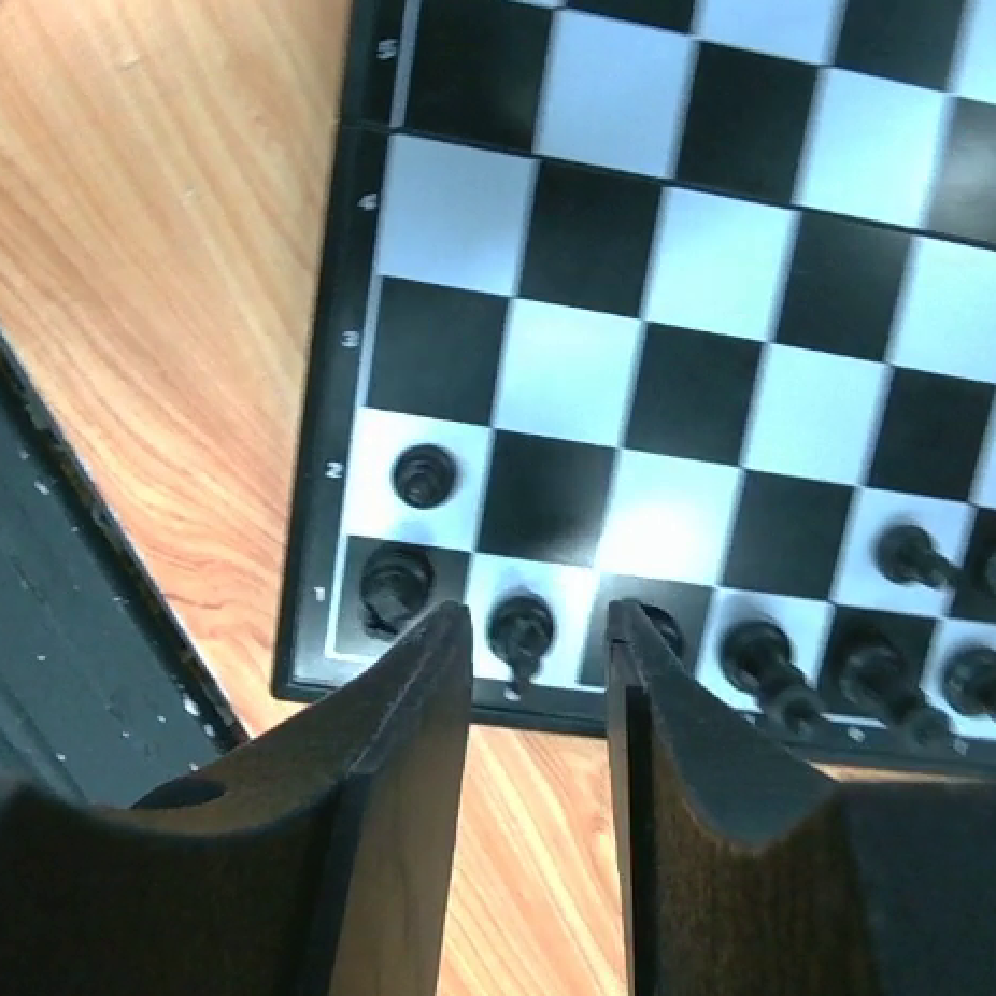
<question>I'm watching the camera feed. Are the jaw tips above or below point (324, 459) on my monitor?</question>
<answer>Below.</answer>
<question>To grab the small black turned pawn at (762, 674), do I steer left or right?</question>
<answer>Right.</answer>
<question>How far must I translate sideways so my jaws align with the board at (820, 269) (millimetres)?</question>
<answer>Right by 65 millimetres.</answer>
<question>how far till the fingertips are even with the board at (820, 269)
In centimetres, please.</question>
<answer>About 10.6 centimetres.</answer>
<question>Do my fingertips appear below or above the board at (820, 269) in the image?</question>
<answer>Below.</answer>
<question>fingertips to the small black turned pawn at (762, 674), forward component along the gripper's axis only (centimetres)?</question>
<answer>About 3.6 centimetres.</answer>
